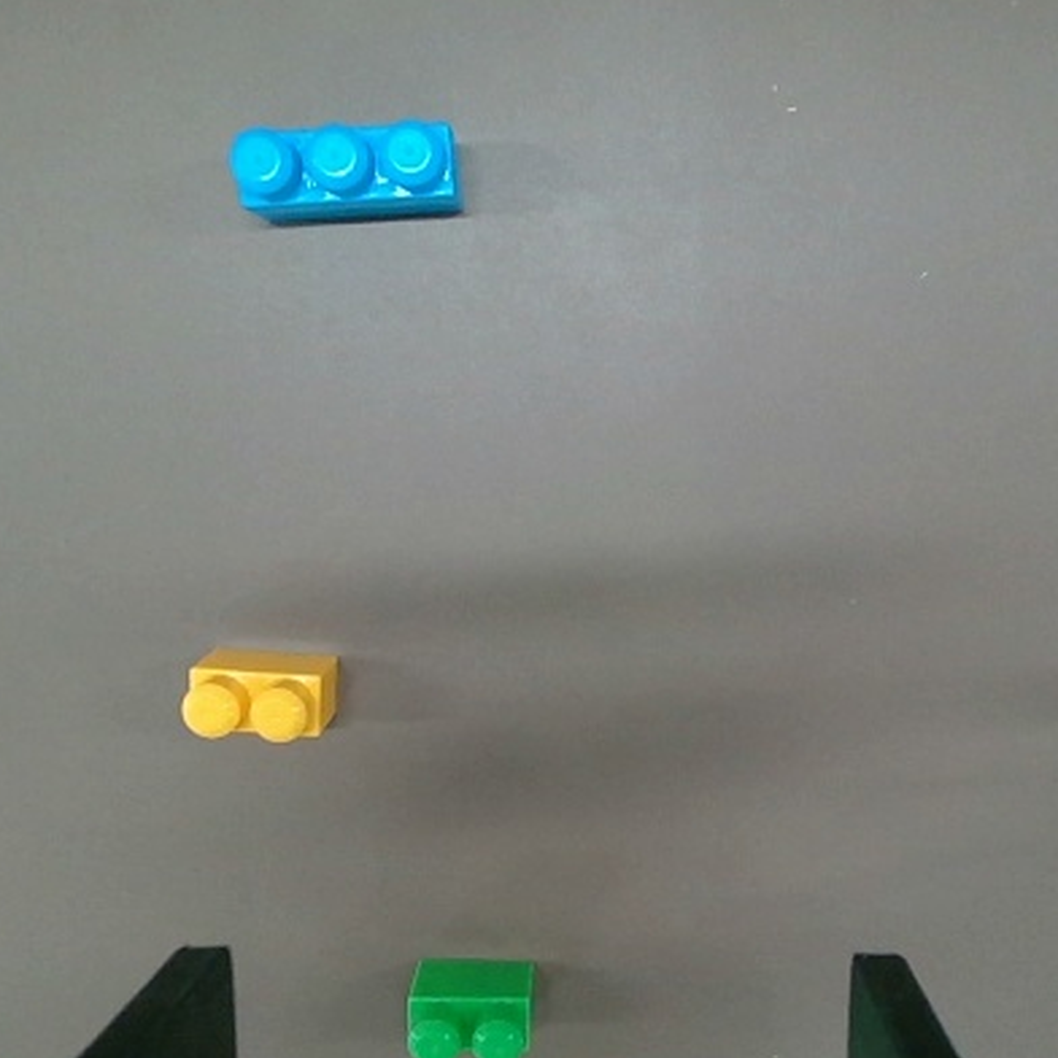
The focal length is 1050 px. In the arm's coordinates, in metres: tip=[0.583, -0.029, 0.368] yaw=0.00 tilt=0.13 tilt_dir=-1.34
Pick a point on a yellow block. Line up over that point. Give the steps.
Yellow block: pixel (265, 692)
Where the gripper would land: (570, 549)
Gap right in the image ≈ -0.143 m
Gap up in the image ≈ -0.053 m
Image right, in the arm's axes = (cos(yaw), sin(yaw)) = (cos(0.00), sin(0.00)) = (1.000, 0.000)
Image up, in the arm's axes = (-sin(yaw), cos(yaw)) = (0.000, 1.000)
Move = gap right · image right + gap up · image up = -0.143 · (1.000, 0.000) + (-0.053) · (0.000, 1.000) = (-0.143, -0.053) m
New position = tip + move = (0.583, -0.029) + (-0.143, -0.053) = (0.440, -0.082) m
Distance to move = √((-0.143)² + (-0.053)²) = 0.153 m
Lined up before moving (within 0.02 m)? 0.153 ≥ 0.02, so no
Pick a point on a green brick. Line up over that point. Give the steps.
Green brick: pixel (462, 1002)
Where the gripper would land: (570, 549)
Gap right in the image ≈ -0.063 m
Gap up in the image ≈ -0.227 m
Image right, in the arm's axes = (cos(yaw), sin(yaw)) = (cos(0.00), sin(0.00)) = (1.000, 0.000)
Image up, in the arm's axes = (-sin(yaw), cos(yaw)) = (0.000, 1.000)
Move = gap right · image right + gap up · image up = -0.063 · (1.000, 0.000) + (-0.227) · (0.000, 1.000) = (-0.063, -0.227) m
New position = tip + move = (0.583, -0.029) + (-0.063, -0.227) = (0.520, -0.256) m
Distance to move = √((-0.063)² + (-0.227)²) = 0.236 m
Lined up before moving (within 0.02 m)? 0.236 ≥ 0.02, so no
